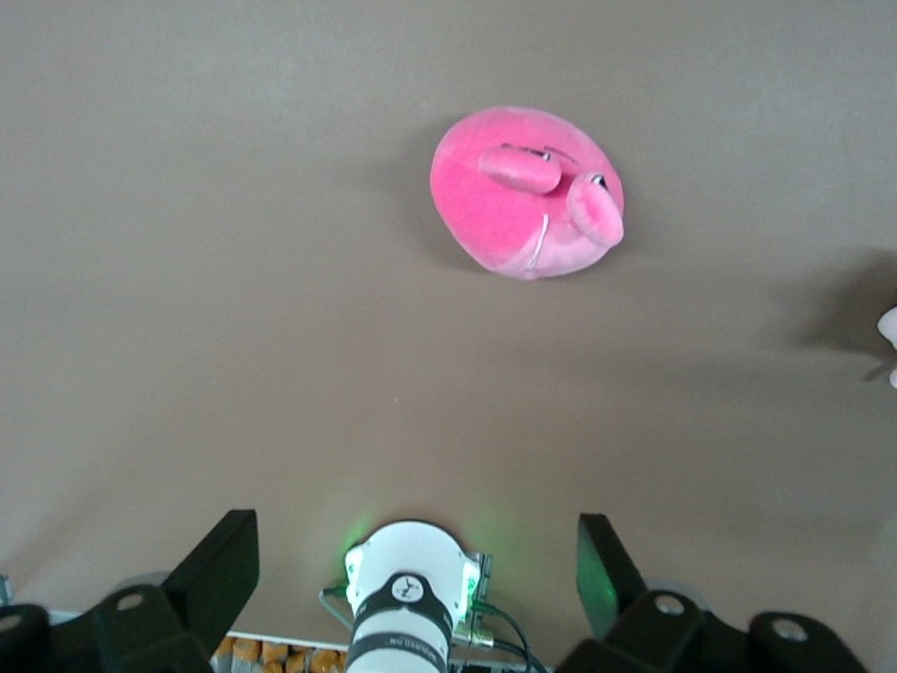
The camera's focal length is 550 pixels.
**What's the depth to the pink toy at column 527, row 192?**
Around 43.9cm.

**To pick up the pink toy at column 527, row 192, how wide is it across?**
Around 15.1cm.

